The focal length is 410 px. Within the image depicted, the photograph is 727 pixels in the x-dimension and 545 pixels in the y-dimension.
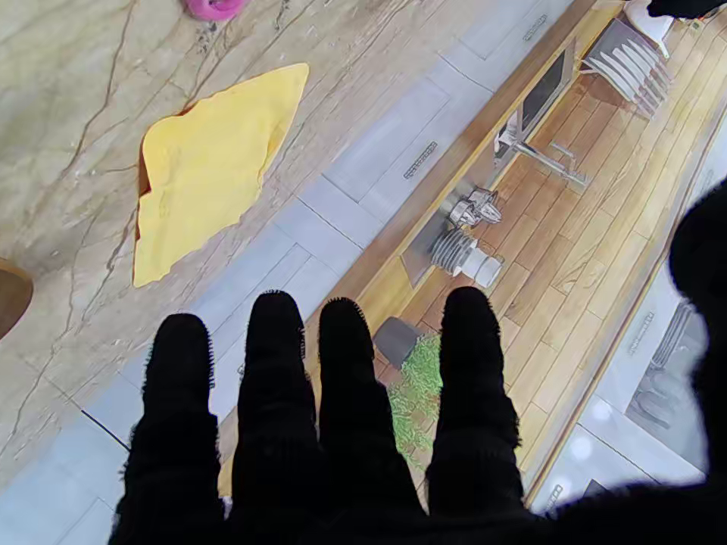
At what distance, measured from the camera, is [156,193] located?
24.3cm

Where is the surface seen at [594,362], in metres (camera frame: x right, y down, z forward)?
(0.295, 0.114, 0.535)

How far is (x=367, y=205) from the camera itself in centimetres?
57.0

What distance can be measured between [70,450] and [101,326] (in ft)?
0.668

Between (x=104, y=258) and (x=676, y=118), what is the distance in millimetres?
862

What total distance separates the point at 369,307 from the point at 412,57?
31.7cm

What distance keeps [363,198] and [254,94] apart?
323 mm

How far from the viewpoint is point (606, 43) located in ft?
2.358

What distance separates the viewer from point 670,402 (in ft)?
1.752

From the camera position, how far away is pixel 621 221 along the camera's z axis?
0.611 metres

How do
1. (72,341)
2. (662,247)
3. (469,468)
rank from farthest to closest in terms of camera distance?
(662,247) → (72,341) → (469,468)

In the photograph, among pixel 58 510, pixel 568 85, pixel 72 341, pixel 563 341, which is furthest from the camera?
pixel 568 85

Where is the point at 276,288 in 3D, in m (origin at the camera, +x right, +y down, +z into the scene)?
(-0.110, 0.020, 0.515)

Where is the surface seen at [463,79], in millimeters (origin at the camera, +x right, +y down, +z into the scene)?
(159, -309, 665)

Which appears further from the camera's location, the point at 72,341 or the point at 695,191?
the point at 695,191

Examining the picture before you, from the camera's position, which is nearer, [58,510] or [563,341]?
[58,510]

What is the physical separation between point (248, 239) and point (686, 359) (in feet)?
1.938

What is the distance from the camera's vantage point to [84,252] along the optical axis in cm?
22.5

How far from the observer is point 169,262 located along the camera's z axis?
0.331m

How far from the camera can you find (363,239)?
55.5 centimetres

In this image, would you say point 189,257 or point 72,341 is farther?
point 189,257

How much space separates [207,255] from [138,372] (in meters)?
0.167

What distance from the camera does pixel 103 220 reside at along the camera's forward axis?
0.217 metres
